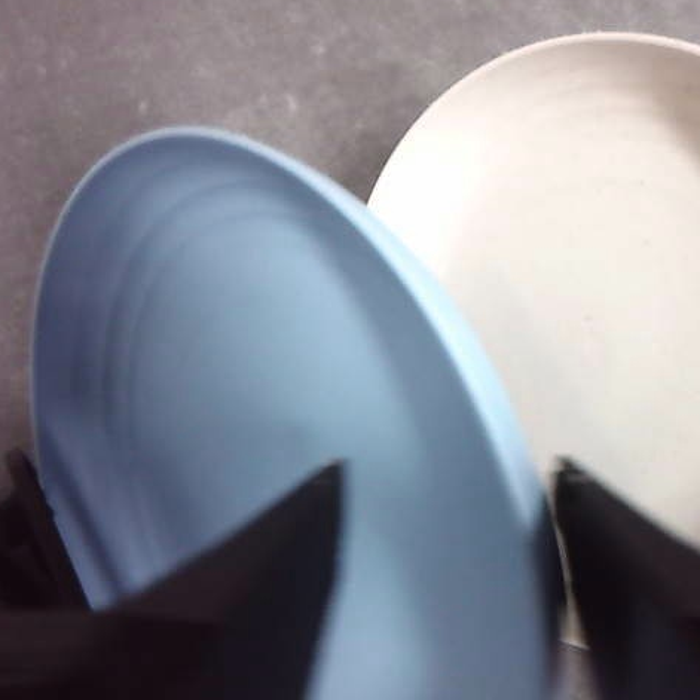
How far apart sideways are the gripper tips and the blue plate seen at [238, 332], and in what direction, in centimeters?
left 5.6 cm
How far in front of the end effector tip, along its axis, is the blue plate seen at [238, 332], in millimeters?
54 mm
